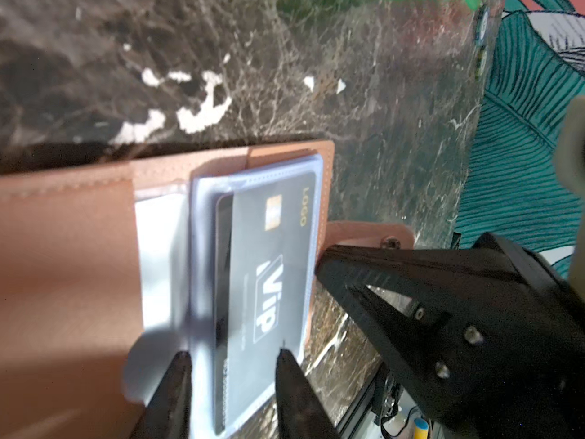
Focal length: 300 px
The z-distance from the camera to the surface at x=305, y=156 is 0.124 m.
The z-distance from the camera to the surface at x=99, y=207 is 0.058 m.
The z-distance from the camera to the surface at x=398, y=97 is 0.216 m.
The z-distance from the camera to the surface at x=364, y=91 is 0.171 m.
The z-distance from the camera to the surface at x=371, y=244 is 0.173 m.
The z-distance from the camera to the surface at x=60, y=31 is 0.050 m.
